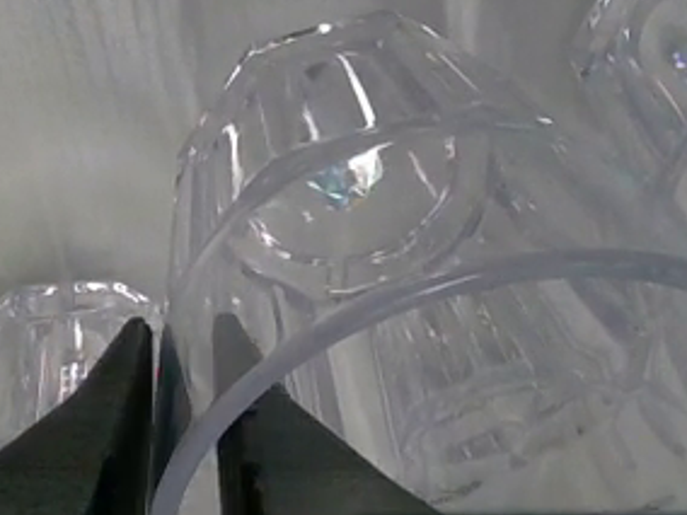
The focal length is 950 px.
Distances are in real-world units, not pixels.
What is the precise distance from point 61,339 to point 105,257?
2.9 centimetres

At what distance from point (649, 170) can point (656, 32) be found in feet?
0.123

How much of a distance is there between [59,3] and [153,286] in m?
0.079

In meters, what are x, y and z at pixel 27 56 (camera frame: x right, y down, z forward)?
(-0.064, -0.041, 0.185)

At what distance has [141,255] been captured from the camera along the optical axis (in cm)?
22.6

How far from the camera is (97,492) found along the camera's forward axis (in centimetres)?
8.1

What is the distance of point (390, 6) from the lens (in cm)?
19.3

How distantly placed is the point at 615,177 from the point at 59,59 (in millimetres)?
132

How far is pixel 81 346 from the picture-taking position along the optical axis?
239mm

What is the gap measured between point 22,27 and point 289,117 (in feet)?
0.194

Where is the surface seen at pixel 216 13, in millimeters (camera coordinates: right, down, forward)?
(-26, -49, 187)

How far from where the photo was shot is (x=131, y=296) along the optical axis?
0.763 ft

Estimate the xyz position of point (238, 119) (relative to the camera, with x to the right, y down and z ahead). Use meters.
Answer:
(-0.023, -0.030, 0.204)

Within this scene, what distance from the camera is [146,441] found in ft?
0.382

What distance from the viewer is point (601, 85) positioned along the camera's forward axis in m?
0.214

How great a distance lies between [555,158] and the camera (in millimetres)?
228

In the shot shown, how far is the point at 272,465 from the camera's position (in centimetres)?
9.0
